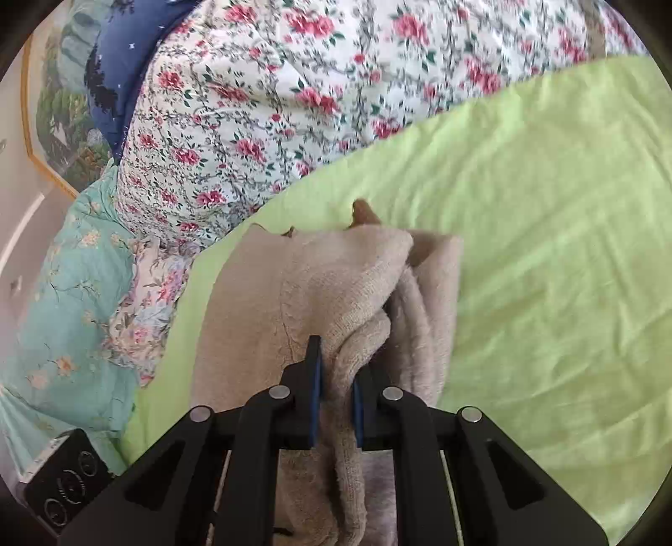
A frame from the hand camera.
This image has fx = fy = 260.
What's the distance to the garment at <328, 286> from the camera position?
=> 13.5 cm
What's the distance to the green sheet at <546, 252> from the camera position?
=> 11.5 cm
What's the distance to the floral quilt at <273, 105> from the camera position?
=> 27.4 cm
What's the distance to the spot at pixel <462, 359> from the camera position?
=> 13.6 cm
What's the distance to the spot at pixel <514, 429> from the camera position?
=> 9.1 cm
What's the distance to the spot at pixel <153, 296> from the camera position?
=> 58.7 cm
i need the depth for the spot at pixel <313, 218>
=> 31.4 cm
